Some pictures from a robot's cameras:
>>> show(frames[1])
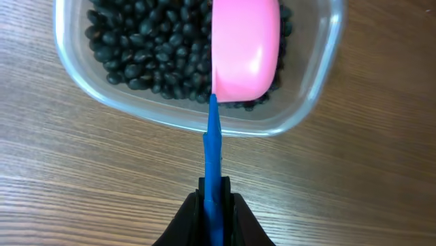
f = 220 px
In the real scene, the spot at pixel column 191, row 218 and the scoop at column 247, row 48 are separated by 3.5 inches, point to point.
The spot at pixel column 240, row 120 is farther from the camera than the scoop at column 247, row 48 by 1.3 inches.
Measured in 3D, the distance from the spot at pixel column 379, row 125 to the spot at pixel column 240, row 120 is 7.9 inches.
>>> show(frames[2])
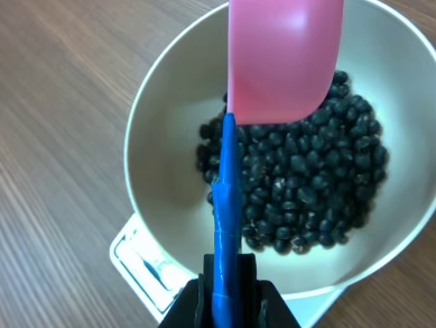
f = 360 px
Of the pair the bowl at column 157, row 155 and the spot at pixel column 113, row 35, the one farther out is the spot at pixel column 113, row 35.
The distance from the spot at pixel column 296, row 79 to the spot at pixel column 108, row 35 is 13.1 inches.
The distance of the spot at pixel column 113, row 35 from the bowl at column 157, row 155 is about 8.8 inches.
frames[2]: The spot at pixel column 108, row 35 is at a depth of 15.6 inches.
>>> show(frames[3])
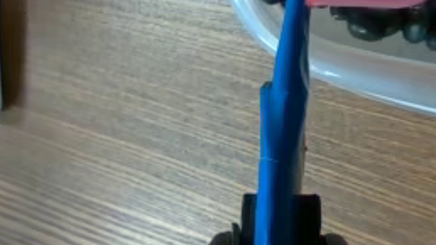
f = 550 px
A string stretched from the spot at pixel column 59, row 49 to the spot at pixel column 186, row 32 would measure 3.2 inches.
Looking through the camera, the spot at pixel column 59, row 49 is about 11.5 inches away.
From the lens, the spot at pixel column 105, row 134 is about 11.3 inches away.
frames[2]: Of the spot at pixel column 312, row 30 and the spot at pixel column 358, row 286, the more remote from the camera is the spot at pixel column 358, row 286.
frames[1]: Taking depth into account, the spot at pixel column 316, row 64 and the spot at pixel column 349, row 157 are 6.4 inches apart.
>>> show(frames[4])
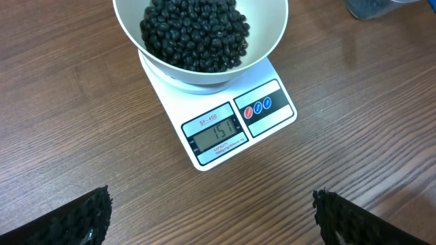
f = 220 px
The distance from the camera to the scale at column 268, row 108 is 11.2 inches.
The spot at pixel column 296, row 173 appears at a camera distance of 11.5 inches.
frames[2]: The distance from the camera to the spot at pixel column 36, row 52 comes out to 17.0 inches.
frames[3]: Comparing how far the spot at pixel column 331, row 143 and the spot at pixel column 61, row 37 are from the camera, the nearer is the spot at pixel column 331, row 143.
